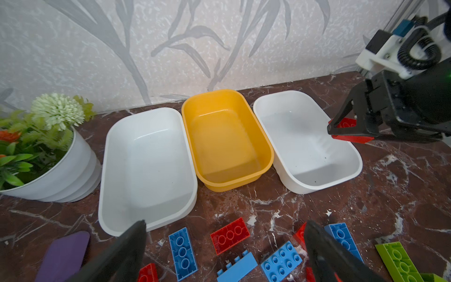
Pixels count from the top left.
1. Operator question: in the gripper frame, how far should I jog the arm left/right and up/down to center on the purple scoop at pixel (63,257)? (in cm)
left 26.4 cm / down 19.2 cm
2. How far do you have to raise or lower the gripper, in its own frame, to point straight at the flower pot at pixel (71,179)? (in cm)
down 9.3 cm
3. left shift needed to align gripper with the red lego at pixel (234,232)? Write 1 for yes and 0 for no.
0
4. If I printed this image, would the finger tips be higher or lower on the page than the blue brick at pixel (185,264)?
higher
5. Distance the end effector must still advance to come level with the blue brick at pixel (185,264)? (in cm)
8.5 cm
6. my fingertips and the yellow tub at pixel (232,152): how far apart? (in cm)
30.0 cm
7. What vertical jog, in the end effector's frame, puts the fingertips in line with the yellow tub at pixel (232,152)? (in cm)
down 11.3 cm
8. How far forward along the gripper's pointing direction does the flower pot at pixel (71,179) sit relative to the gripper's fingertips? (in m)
0.159 m
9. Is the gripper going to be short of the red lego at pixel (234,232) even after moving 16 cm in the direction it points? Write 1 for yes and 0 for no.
0
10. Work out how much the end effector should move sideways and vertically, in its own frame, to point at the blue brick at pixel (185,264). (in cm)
left 6.2 cm / down 19.7 cm
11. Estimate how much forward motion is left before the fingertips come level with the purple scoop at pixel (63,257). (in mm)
94 mm
